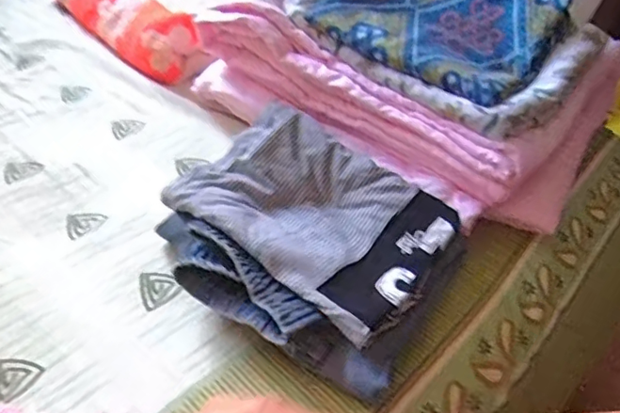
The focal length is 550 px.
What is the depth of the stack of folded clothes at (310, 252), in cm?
62.1
